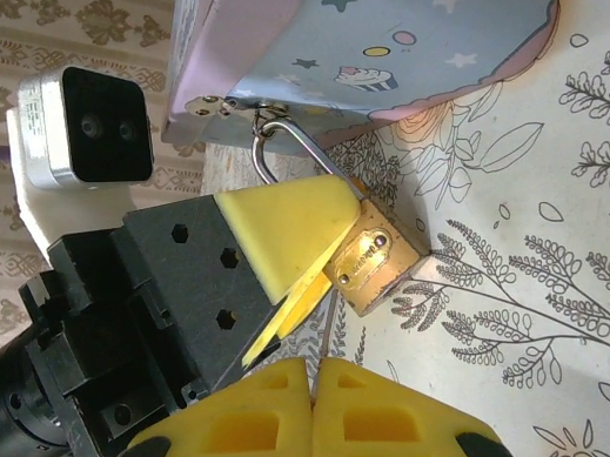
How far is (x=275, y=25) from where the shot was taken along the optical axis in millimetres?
94

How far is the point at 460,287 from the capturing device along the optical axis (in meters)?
0.124

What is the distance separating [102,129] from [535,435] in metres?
0.167

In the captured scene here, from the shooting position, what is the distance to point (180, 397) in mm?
141

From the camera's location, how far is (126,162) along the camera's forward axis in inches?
7.17

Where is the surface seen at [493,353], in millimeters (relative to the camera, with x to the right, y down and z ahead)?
(45, 30, 111)

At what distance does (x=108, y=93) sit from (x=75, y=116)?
20 mm

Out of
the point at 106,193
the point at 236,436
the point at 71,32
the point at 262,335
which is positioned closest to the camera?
the point at 236,436

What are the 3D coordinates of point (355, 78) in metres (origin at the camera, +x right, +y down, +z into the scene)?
(0.014, -0.041, 0.123)

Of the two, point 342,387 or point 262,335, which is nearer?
point 342,387

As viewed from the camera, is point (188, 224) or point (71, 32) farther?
point (71, 32)

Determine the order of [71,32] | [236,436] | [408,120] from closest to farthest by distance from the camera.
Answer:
[236,436] → [408,120] → [71,32]

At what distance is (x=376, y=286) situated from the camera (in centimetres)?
13.5

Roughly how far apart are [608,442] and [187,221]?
106 millimetres

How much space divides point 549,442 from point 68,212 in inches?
6.37

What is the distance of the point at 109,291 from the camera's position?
14.2cm

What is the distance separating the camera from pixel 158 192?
680 mm

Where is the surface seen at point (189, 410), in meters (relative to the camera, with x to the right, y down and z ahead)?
(-0.018, 0.028, 0.072)

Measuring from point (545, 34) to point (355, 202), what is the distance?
6.3cm

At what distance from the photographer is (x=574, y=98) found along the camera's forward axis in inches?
3.74

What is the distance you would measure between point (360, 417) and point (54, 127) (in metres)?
0.146

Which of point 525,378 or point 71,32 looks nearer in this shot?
point 525,378

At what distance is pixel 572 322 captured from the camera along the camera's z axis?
92 mm
